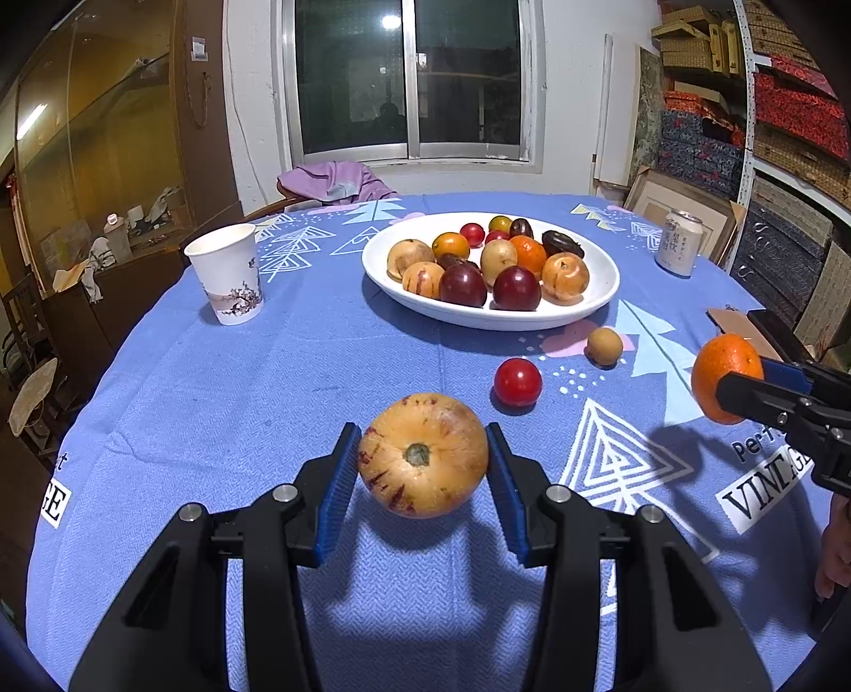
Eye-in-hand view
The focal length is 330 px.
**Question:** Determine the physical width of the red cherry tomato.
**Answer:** 1.2 inches

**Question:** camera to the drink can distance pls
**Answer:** 13.0 inches

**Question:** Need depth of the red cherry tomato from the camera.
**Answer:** 7.3 inches

